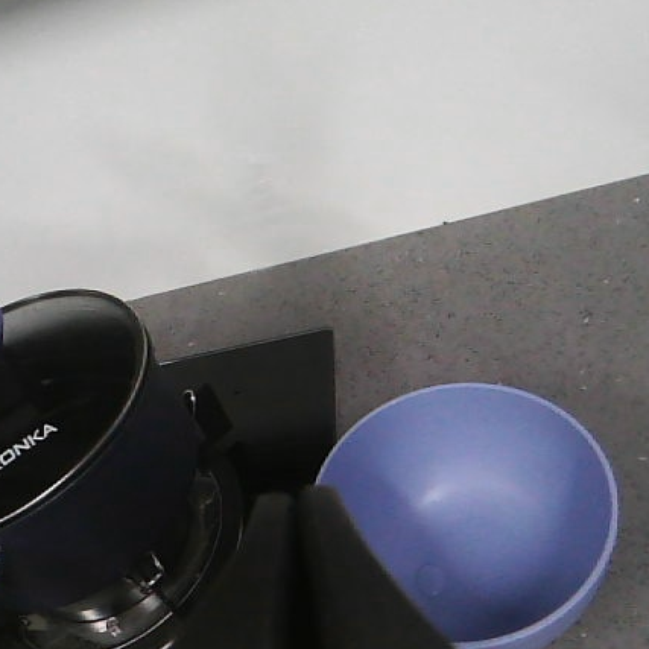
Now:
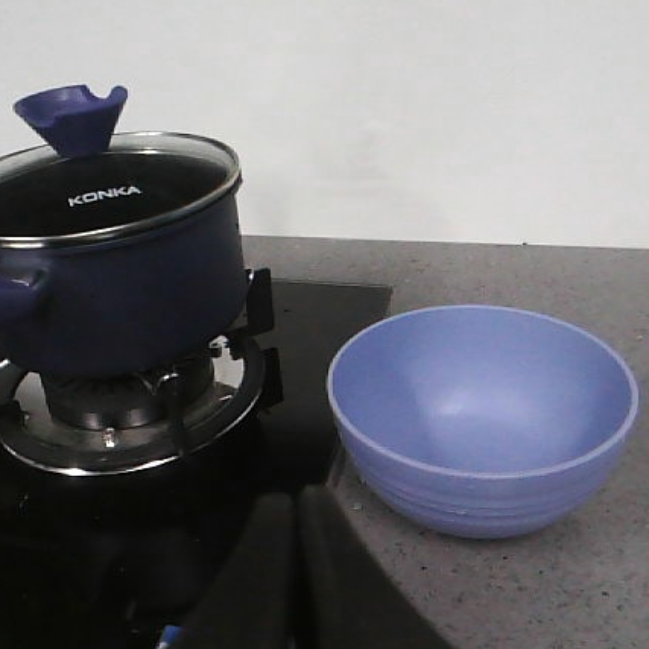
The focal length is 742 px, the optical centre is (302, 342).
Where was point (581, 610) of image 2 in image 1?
out of view
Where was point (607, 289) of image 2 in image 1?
[540, 263]
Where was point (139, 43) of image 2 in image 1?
out of view
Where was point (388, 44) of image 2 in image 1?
[245, 77]
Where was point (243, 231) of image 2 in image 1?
[161, 288]
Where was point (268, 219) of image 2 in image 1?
[183, 269]
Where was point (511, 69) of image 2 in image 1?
[380, 65]
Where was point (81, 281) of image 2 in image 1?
[34, 543]
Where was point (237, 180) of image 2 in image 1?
[150, 353]
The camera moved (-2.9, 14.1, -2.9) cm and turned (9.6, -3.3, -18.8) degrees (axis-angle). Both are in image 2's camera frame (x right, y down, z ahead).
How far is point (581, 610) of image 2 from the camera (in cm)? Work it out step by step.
In image 1: out of view, so can't triangulate
Depth ≈ 33.7 cm
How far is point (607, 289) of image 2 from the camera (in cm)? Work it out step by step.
In image 1: (540, 263)
Lens distortion: small
With the camera's turn undone = (540, 263) rotated by (-9.6, 3.3, 18.8) degrees = (581, 475)
Disparity in y = 475 − 289 = 186 px
Pixels from centre = 475 − 342 = 133 px
Depth = (focal length × move down − pixels from centre × move ahead) / disparity = (742 × 14.1 − 133 × (-2.9)) / 186 = (10462.2 − (-385.7)) / 186 = 10847.9 / 186 = 58.3 cm
